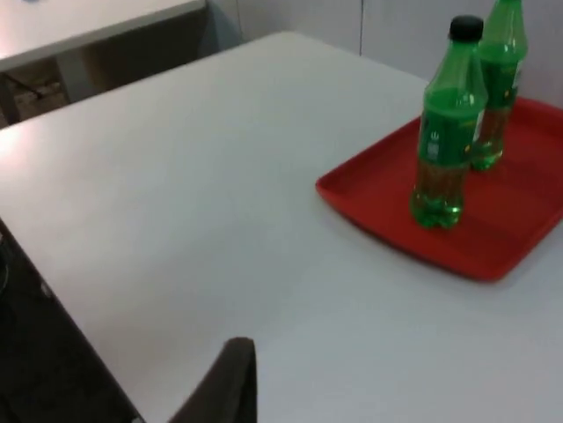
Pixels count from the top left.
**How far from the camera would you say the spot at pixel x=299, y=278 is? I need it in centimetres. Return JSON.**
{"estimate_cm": 58.1}

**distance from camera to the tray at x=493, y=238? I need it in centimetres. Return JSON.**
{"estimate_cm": 61.0}

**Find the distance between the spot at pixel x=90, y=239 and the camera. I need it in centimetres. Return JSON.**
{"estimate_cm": 65.5}

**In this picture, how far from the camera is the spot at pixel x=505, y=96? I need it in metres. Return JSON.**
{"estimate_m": 0.643}

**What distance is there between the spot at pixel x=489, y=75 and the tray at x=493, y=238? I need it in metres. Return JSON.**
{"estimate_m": 0.190}

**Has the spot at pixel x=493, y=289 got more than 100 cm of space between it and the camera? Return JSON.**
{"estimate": false}

